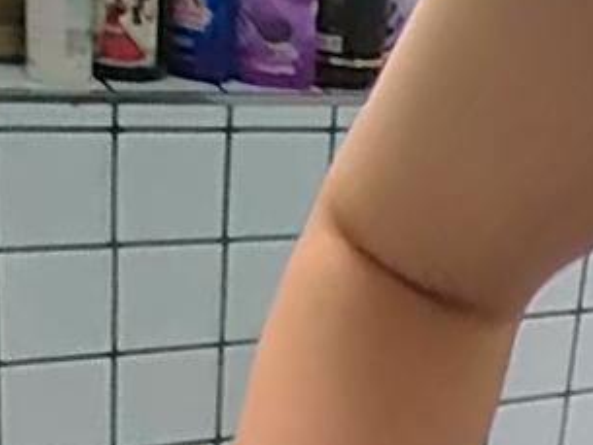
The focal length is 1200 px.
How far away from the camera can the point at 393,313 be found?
348 mm

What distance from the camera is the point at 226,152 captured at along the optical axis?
1058mm

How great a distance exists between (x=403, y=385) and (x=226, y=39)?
78.2 cm

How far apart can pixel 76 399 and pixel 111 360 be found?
44 mm

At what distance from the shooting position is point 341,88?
1089 millimetres

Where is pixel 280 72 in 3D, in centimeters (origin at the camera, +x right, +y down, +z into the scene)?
(-1.2, -13.0, 106.9)

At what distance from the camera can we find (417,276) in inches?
13.47

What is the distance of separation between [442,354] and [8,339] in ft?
2.391

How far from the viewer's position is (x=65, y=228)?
1012mm

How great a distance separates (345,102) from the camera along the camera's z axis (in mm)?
1079

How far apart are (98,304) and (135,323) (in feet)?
0.123

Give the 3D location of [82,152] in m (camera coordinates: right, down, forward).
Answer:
(-0.170, -0.055, 1.008)

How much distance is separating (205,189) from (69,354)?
0.186m

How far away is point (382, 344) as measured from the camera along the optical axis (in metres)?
0.349

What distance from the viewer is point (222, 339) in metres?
1.082

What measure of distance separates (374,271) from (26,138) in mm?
665

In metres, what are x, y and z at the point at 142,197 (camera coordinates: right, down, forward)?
(-0.126, -0.020, 1.029)

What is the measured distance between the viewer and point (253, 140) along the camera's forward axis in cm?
105.3

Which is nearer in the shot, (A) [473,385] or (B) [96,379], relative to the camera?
(A) [473,385]
